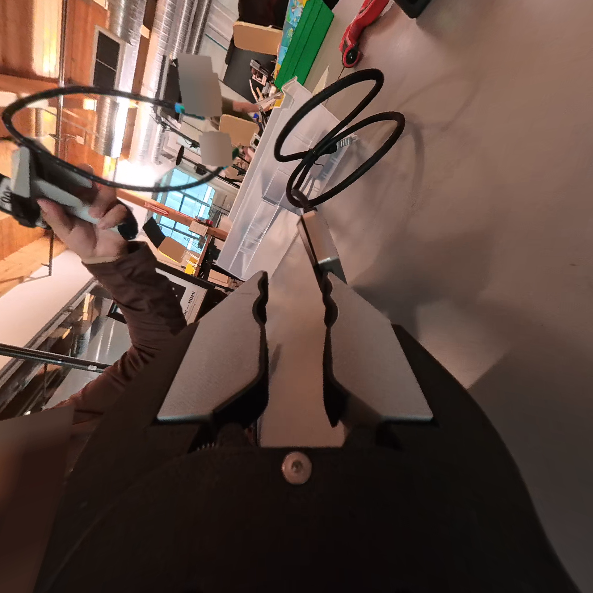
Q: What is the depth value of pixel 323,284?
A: Somewhere near 0.128 metres.
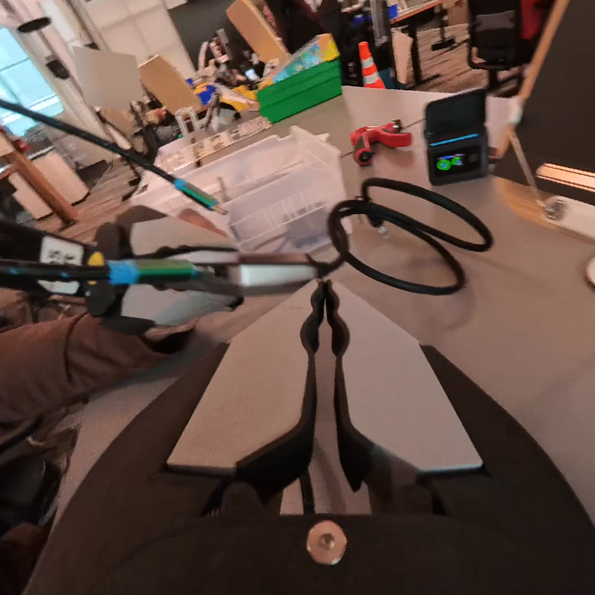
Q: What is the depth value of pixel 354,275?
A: Somewhere near 0.363 metres.
